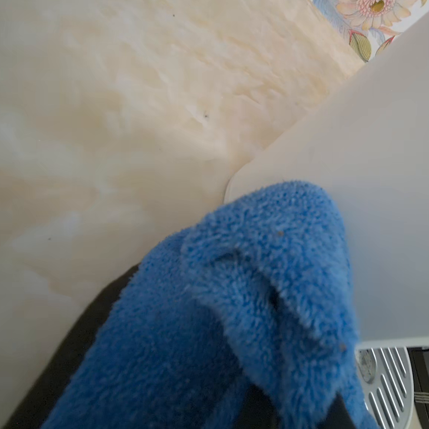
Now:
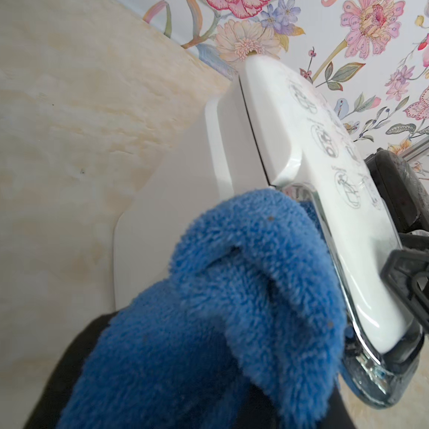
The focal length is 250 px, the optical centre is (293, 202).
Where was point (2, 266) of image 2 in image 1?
[100, 244]
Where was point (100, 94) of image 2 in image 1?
[224, 17]
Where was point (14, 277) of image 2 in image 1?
[116, 265]
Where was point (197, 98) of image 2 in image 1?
[317, 50]
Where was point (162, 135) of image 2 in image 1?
[287, 87]
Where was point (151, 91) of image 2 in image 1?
[274, 29]
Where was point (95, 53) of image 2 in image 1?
out of view
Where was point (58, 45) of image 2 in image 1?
out of view
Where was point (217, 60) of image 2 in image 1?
[332, 12]
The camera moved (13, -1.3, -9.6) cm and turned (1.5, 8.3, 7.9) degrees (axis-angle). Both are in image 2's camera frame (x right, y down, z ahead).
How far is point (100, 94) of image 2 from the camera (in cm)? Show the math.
In image 1: (224, 17)
Lens distortion: small, but non-square pixels can throw off triangulation
Estimated depth ≈ 32.2 cm
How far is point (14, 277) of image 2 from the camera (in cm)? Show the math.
In image 1: (116, 265)
Lens distortion: small, but non-square pixels can throw off triangulation
Estimated depth ≈ 19.9 cm
